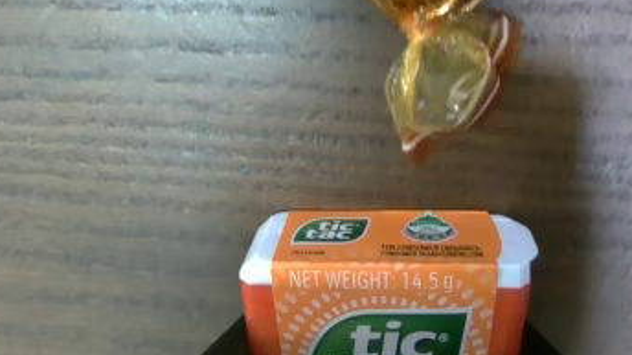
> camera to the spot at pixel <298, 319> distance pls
8.2 cm.
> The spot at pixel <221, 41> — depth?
9.4 cm.
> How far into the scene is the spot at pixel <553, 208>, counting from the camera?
9.7 cm.
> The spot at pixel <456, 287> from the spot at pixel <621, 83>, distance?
4.3 cm.
